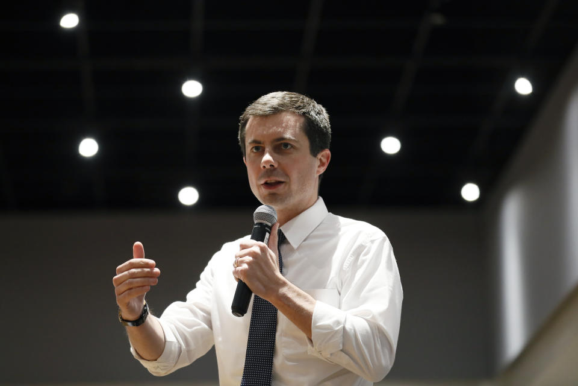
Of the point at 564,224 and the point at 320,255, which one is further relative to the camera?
the point at 564,224

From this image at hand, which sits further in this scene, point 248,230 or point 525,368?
point 248,230

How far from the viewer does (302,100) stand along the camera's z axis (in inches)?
208

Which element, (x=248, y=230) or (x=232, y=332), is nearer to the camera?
(x=232, y=332)

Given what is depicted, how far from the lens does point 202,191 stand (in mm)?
22500

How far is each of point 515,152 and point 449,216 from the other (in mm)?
3586

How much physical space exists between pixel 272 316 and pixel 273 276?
46 cm

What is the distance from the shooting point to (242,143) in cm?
549

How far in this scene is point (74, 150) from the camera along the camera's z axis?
2017cm

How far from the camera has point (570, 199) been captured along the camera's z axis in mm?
15773

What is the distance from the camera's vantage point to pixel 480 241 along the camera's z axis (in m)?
23.6

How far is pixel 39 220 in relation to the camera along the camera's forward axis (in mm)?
23297

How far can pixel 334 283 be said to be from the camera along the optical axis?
4660 millimetres

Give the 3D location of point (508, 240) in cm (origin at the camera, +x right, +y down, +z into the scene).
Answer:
(286, 62, 2039)

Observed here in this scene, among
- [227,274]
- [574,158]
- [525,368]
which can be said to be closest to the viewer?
[227,274]

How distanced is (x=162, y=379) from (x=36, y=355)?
71.3 inches

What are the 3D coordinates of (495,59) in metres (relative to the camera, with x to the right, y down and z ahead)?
(2.21, -1.43, 16.80)

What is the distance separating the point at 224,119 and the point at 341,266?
1443 centimetres

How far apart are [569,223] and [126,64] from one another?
5053mm

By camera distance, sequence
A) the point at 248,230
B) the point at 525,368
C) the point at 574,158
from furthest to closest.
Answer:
the point at 248,230 > the point at 525,368 > the point at 574,158

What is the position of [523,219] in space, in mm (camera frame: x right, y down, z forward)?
(2856, 326, 19047)

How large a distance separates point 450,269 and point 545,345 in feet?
18.8

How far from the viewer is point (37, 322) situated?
22.3 meters
